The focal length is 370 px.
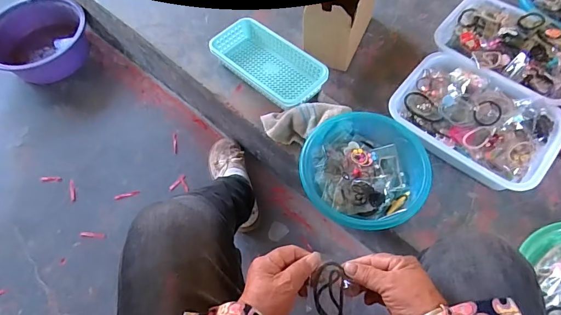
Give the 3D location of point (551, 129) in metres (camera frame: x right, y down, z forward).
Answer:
(0.502, -0.051, 0.688)

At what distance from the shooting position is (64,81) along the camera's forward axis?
1.069 meters

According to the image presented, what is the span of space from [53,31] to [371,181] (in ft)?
3.788

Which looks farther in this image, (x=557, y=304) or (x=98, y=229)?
(x=98, y=229)

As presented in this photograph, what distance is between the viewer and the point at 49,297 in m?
0.805

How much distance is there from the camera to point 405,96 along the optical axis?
748 millimetres

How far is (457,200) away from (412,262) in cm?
35.2

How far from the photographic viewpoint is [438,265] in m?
0.446

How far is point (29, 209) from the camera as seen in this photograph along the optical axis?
89.3 centimetres

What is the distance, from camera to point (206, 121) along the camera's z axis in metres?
1.000

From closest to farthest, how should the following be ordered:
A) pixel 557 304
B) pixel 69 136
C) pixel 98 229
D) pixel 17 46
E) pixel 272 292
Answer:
pixel 272 292 < pixel 557 304 < pixel 98 229 < pixel 69 136 < pixel 17 46

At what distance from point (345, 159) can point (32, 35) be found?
1.073 meters

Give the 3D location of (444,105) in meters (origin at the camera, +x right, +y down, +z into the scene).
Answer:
(0.313, -0.100, 0.712)

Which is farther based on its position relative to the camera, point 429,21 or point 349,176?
point 429,21

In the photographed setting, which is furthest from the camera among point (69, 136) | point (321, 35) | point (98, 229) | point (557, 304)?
point (69, 136)

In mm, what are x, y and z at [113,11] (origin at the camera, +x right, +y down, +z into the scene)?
(-440, -384, 979)

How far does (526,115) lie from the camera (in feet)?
2.306

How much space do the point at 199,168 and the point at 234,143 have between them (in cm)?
11.9

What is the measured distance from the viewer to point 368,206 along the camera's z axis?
67.4 centimetres

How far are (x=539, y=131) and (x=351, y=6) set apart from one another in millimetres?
418

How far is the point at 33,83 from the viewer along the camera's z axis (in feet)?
3.467

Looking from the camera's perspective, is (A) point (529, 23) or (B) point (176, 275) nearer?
(B) point (176, 275)

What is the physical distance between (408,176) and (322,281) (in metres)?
0.348
